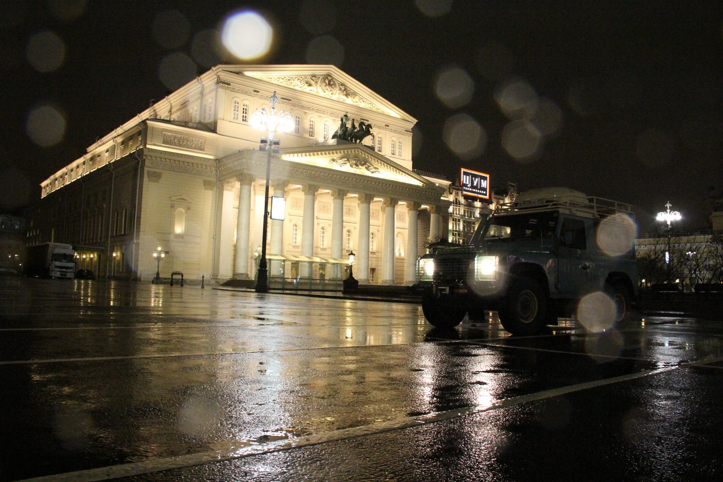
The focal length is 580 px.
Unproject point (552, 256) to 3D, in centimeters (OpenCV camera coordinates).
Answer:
(395, 31, 1199)

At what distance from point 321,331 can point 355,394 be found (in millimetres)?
5598

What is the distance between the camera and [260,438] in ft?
11.5

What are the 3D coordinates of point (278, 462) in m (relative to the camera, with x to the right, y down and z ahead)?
(-0.44, 1.17, 3.06)

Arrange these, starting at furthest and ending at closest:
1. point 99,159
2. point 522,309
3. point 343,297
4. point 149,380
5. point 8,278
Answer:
point 99,159, point 8,278, point 343,297, point 522,309, point 149,380

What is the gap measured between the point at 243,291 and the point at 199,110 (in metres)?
31.5

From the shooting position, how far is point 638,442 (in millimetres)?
3678

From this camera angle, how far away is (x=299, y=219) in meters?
64.6

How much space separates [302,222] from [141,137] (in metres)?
17.7

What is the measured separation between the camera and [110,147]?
229 feet

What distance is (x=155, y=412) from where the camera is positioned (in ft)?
13.3

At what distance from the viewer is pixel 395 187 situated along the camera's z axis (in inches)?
2525

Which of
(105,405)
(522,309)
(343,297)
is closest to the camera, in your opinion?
(105,405)

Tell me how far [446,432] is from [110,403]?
2.44 m

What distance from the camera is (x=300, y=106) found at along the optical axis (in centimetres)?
6462

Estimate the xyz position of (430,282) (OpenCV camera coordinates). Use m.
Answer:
(1.45, 0.88, 12.17)

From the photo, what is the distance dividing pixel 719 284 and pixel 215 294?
35489 mm

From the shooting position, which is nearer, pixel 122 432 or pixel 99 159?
pixel 122 432

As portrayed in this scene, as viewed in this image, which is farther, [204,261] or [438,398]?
[204,261]

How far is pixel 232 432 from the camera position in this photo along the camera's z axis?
3.61 m

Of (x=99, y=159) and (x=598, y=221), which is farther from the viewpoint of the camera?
(x=99, y=159)

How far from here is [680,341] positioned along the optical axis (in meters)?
10.8

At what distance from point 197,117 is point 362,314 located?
5226 centimetres
